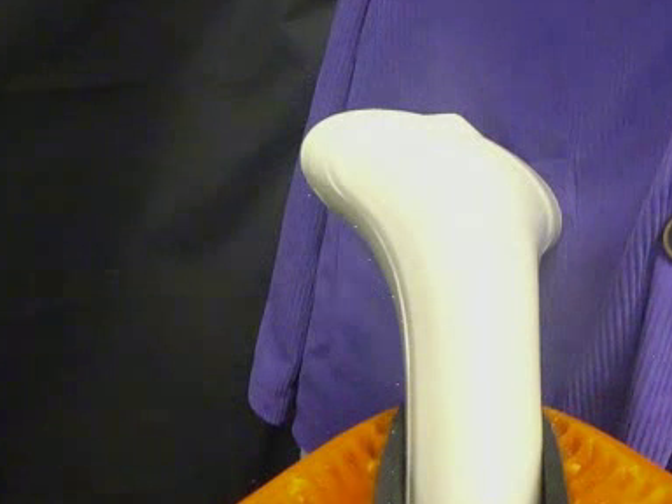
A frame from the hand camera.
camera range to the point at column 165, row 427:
95.0 cm.
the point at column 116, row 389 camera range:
87.4 cm.
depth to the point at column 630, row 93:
20.1 cm.
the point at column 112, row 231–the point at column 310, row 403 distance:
56.2 cm.
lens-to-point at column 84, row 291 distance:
79.4 cm.
